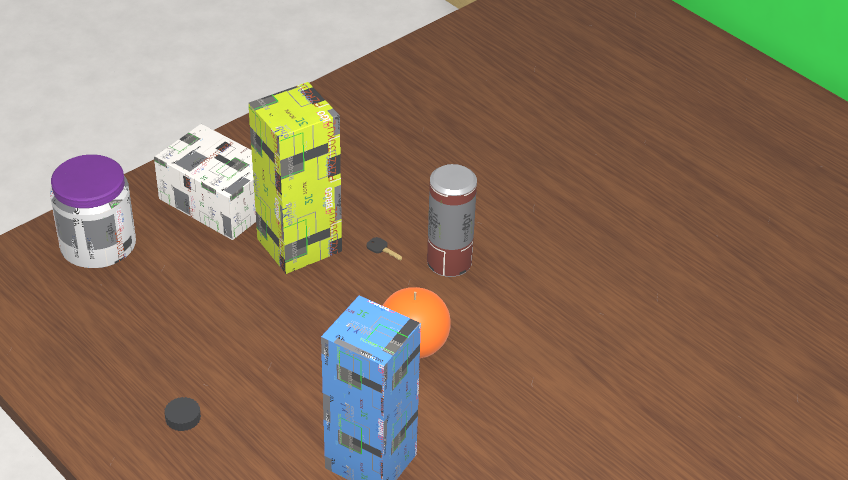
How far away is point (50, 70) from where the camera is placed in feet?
11.810

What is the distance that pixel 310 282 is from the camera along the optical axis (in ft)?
5.891

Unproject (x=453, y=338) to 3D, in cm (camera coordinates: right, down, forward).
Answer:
(3.3, 11.1, 173.5)

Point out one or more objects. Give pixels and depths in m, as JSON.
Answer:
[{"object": "box", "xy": [370, 392], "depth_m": 1.471}, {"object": "can", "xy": [451, 220], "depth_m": 1.743}]

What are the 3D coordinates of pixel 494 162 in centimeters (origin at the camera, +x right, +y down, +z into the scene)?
(9.0, -9.9, 196.4)

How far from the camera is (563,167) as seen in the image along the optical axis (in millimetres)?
1960

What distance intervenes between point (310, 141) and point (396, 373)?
340 mm

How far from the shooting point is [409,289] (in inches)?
66.60

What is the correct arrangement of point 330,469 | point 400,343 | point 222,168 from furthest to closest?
point 222,168 > point 330,469 > point 400,343

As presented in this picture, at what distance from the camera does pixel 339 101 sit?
205.0cm

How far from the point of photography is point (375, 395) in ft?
4.823

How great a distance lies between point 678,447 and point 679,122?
0.558m

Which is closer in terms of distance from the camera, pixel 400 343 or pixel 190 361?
pixel 400 343

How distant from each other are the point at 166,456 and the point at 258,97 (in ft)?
6.634

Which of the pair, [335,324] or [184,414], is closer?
[335,324]

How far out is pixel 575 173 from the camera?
1952 millimetres

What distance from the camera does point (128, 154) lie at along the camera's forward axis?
3.381m

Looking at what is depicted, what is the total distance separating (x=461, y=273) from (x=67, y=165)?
47.1cm
